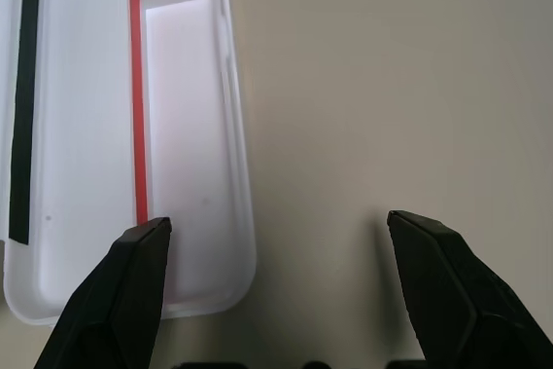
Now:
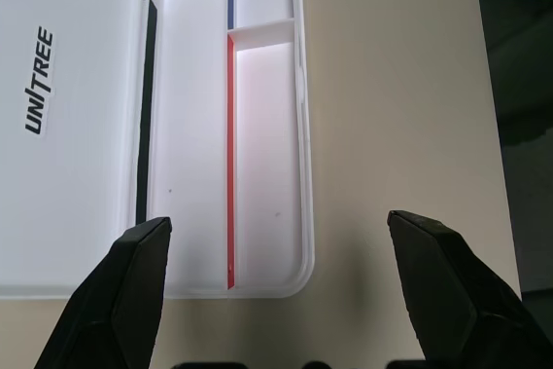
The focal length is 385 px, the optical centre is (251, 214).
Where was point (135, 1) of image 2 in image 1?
out of view
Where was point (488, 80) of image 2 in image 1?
out of view
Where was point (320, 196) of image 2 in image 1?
hidden
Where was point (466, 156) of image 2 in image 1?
out of view
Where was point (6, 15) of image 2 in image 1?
out of view
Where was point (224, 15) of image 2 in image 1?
out of view
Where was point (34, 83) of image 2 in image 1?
out of view
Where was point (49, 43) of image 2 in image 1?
out of view
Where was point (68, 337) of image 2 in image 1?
on the gripper
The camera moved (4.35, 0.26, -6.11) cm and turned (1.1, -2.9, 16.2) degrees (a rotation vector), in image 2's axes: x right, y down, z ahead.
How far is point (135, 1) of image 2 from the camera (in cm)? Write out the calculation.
Same point in image 1: out of view, so can't triangulate
Estimated depth ≈ 21.9 cm
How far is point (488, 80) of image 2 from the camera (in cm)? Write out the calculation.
Same point in image 1: out of view, so can't triangulate
Estimated depth ≈ 18.1 cm
